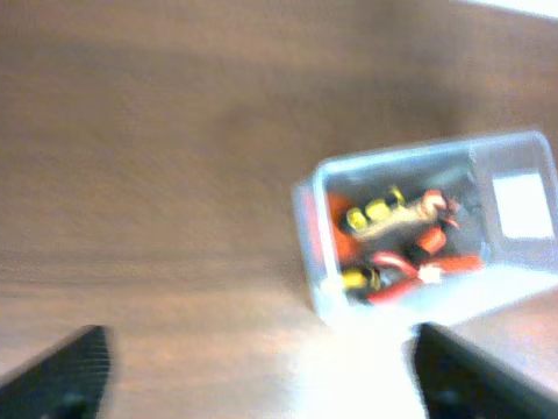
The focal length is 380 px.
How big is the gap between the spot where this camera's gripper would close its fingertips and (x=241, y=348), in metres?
0.36

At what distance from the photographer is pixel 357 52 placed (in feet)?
1.67

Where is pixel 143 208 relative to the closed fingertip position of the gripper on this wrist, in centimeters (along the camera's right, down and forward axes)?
(-14.2, -3.5, 30.9)

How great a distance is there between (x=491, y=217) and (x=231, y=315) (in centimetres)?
39.5

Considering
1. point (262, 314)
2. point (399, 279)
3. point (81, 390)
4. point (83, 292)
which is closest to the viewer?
point (81, 390)

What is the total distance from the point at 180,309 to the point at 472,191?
435 millimetres

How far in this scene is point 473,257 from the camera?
0.51 meters

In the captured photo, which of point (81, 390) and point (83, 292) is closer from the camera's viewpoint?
point (81, 390)

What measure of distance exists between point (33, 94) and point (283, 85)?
0.28m

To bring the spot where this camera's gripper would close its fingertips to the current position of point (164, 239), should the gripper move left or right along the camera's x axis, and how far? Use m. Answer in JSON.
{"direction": "left", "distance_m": 0.121}

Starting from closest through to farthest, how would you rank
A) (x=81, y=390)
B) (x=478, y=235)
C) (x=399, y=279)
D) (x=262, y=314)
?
(x=81, y=390) → (x=262, y=314) → (x=399, y=279) → (x=478, y=235)

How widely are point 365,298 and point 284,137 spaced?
22.1 centimetres

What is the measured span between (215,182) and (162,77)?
13.3 centimetres

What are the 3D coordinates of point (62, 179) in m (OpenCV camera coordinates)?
(-0.224, -0.031, 0.380)

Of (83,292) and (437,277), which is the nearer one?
(83,292)

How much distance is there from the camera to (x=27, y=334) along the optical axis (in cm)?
35.9

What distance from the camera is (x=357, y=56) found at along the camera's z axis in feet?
1.67

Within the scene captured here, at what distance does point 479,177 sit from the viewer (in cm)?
56.0

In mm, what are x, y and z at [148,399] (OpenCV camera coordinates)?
(-138, 201, 391)

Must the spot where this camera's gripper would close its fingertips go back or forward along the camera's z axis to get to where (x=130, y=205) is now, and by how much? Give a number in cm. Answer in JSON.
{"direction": "forward", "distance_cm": 30.5}

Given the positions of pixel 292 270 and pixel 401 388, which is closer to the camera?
pixel 292 270

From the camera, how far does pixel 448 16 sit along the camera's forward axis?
1.866 feet

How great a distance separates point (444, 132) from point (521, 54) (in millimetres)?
213

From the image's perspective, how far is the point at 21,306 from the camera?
0.36 m

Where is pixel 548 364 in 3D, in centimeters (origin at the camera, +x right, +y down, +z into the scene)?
(40.2, 23.2, 57.5)

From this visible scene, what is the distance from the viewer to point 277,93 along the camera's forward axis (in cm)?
46.7

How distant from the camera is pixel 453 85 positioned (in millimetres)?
560
